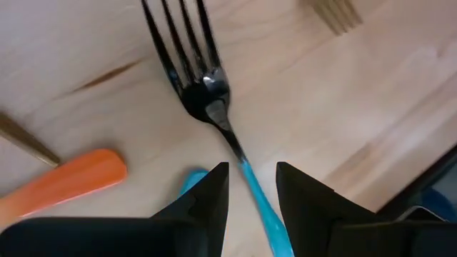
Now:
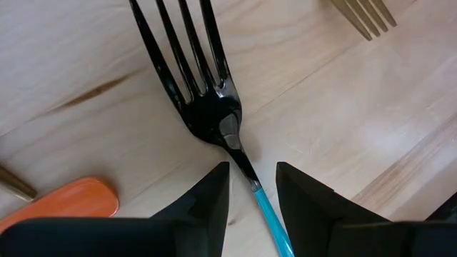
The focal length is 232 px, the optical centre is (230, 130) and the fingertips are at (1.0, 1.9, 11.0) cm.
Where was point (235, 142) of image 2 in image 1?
[224, 122]
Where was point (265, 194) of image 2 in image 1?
[250, 167]
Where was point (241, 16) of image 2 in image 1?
[232, 12]
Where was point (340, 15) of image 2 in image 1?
[315, 14]
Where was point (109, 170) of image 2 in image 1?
[118, 143]
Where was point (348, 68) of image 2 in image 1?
[322, 59]
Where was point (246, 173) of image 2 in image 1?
[234, 148]
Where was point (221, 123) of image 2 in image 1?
[212, 104]
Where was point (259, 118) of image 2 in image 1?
[245, 101]
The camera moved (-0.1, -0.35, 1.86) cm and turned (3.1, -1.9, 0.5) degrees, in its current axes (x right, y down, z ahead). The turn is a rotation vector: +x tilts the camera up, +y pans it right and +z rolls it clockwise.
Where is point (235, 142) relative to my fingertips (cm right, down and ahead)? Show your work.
In image 1: (224, 122)
Lens distortion: small
Without the rotation = (224, 122) rotated by (-3.1, 1.9, -0.5) degrees = (232, 135)
Disparity in y = 135 - 142 = -7 px, too small to triangulate
Depth by eye ≈ 10.2 cm
Right of the camera = (x - centre x) × depth / focal length = (235 - 230) × 10.2 / 232 = 0.2 cm
Down from the camera = (y - centre y) × depth / focal length = (142 - 130) × 10.2 / 232 = 0.5 cm
Offset = (right, down, depth) - fingertips = (0.2, 0.5, 10.2) - (1.0, 1.9, 11.0) = (-0.8, -1.4, -0.8) cm
Between the fingers? maybe
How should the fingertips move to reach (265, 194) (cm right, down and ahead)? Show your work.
In image 1: (250, 167)
Lens distortion: small
Without the rotation = (250, 167) rotated by (-3.1, 1.9, -0.5) degrees = (258, 180)
Disparity in y = 180 - 194 = -14 px
Pixels from centre = 180 - 130 = 50 px
Depth = (focal length × move down - pixels from centre × move ahead) / disparity = (232 × (-0.35) - 50 × 1.86) / (-14) = (-81.2 - 93) / (-14) = -174.2 / (-14) = 12.4 cm
Right of the camera = (x - centre x) × depth / focal length = (265 - 230) × 12.4 / 232 = 1.9 cm
Down from the camera = (y - centre y) × depth / focal length = (194 - 130) × 12.4 / 232 = 3.4 cm
Offset = (right, down, depth) - fingertips = (1.9, 3.4, 12.4) - (1.0, 1.9, 11.0) = (0.9, 1.5, 1.4) cm
Between the fingers? no
